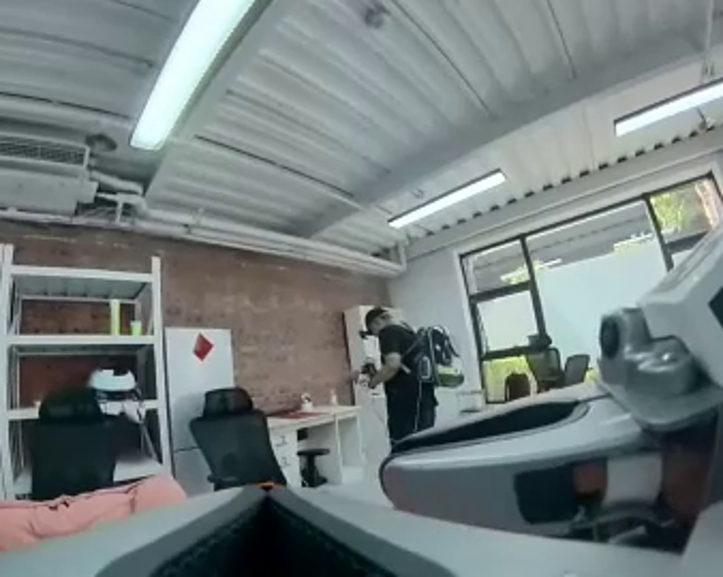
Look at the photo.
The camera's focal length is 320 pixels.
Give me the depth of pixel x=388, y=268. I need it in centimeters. ~467.4 centimeters
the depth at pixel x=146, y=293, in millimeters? ~1982 millimeters
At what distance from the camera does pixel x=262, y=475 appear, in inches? ~63.3 inches
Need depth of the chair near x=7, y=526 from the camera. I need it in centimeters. ~30.1 centimeters
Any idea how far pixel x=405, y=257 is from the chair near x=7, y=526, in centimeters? ~503.8 centimeters
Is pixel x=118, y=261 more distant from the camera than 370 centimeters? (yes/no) no
